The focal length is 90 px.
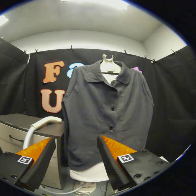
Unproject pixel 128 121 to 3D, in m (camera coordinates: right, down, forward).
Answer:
(0.149, 0.124, 0.393)

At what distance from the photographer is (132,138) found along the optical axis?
37.2cm

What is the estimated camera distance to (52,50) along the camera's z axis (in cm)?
105.7

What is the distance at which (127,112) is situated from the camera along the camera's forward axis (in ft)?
1.33

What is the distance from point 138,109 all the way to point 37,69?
1.30 metres

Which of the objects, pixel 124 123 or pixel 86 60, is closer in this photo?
pixel 124 123

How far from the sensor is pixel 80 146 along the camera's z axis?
0.35 meters

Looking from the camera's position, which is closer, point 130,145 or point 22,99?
point 130,145

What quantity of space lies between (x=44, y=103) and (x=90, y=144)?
35.27 inches

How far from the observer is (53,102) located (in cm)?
98.3

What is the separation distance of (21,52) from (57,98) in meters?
0.97

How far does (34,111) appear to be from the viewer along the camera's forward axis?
97.2cm

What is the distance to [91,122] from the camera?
1.249 ft

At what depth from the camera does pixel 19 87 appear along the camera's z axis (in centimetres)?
81.6

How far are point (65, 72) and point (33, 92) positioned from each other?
21.27 inches

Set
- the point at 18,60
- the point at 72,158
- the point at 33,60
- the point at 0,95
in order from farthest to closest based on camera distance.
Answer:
the point at 33,60
the point at 18,60
the point at 0,95
the point at 72,158

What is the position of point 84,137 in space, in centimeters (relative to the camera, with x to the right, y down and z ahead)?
(-5.3, 20.5, 36.1)
